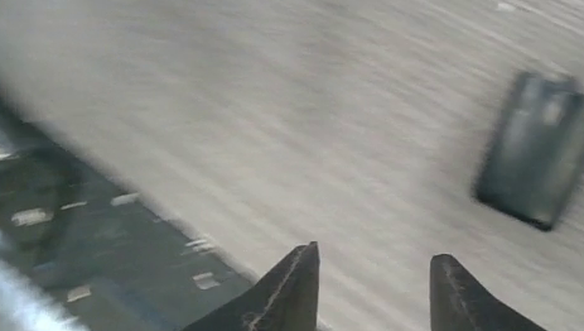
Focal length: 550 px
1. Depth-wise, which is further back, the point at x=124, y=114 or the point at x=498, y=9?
point at x=124, y=114
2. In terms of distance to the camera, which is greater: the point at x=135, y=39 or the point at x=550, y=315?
point at x=135, y=39
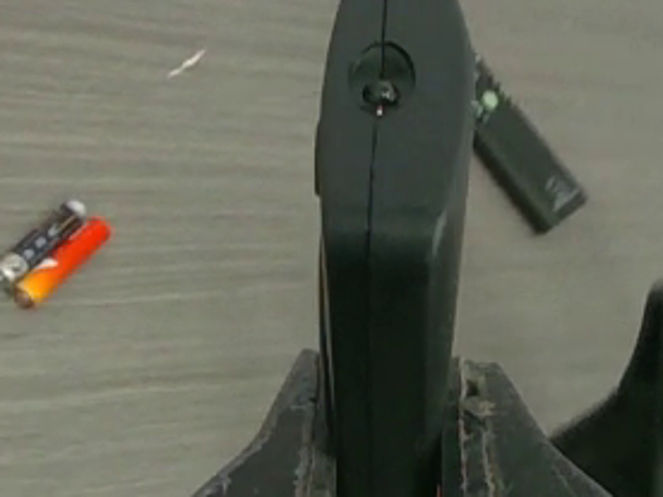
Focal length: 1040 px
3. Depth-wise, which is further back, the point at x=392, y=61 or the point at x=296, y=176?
point at x=296, y=176
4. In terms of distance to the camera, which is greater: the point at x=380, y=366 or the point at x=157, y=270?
point at x=157, y=270
